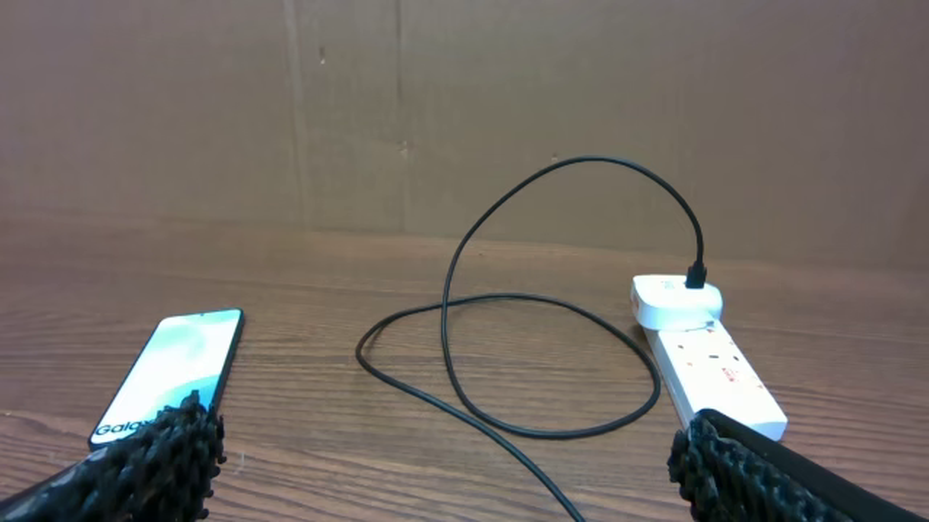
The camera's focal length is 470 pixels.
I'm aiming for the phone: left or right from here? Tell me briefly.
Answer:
Should be left.
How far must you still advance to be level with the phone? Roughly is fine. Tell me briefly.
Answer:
237 mm forward.
